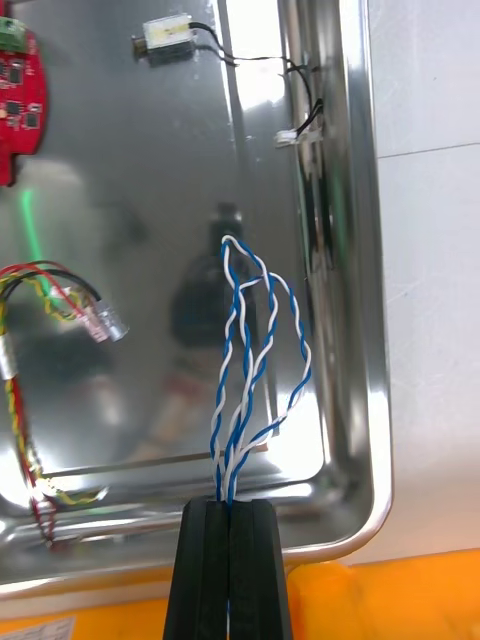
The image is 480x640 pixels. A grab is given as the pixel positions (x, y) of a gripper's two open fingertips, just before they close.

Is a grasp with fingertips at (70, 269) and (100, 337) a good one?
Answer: No

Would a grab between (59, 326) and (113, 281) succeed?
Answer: Yes

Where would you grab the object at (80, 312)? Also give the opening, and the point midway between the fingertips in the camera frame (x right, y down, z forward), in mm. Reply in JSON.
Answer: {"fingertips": [[62, 322], [107, 284]], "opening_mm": 32, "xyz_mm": [-76, -8, 204]}

